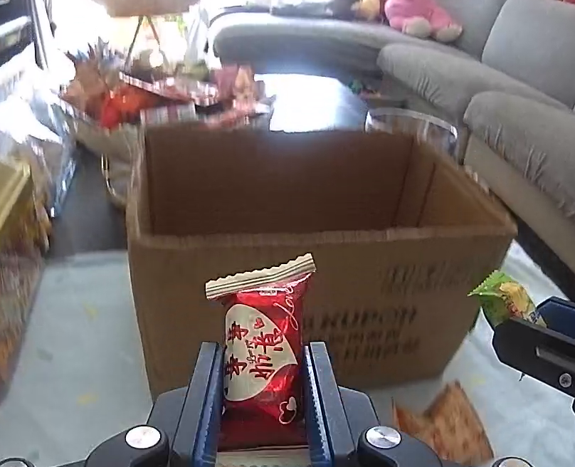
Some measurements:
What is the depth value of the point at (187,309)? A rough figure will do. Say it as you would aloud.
twenty-three centimetres

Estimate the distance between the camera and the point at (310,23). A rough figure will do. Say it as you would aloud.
one hundred eighty-four centimetres

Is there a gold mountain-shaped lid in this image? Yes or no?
no

